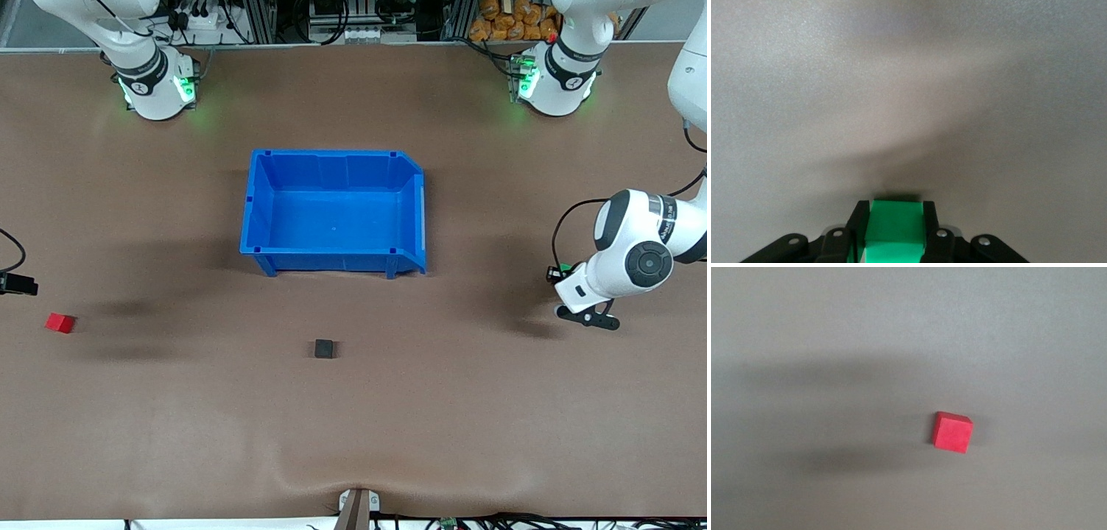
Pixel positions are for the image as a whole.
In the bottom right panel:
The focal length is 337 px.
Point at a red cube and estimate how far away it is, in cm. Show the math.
Position in the image: (953, 432)
Edge pixels: (946, 449), (955, 414)
Size in the image = sqrt((955 - 946)^2 + (449 - 414)^2) = 36 px
Actual size ≈ 4.0 cm
Depth = focal length * actual size / size in the image = 337 * 4.0 / 36 = 37.4 cm
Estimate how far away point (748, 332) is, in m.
0.36
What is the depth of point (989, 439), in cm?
39.6
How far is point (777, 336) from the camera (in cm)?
36.1
